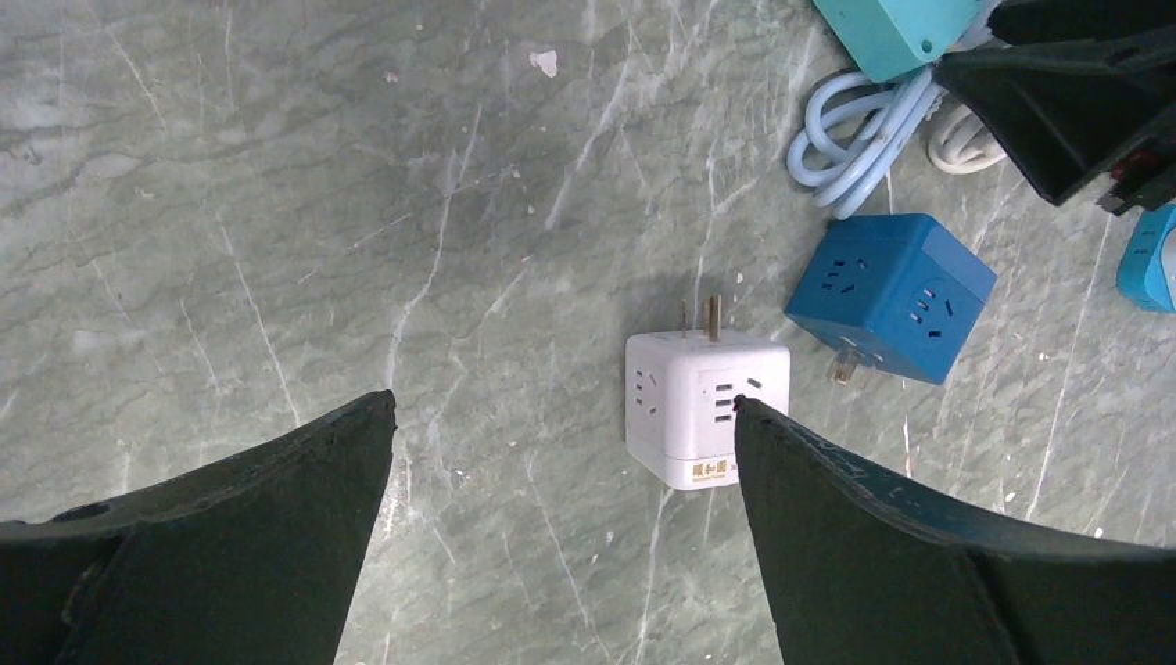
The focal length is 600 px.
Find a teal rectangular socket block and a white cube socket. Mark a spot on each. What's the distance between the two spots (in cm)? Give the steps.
Teal rectangular socket block: at (888, 301), depth: about 25.9 cm
White cube socket: at (688, 373), depth: about 23.3 cm
Offset across the image: about 9.6 cm
Depth offset = 25.9 - 23.3 = 2.6 cm
Distance = sqrt(offset across the image^2 + depth offset^2) = sqrt(9.6^2 + 2.6^2) = 9.9 cm
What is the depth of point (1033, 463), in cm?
39.8
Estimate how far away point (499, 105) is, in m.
0.249
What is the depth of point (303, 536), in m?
0.102
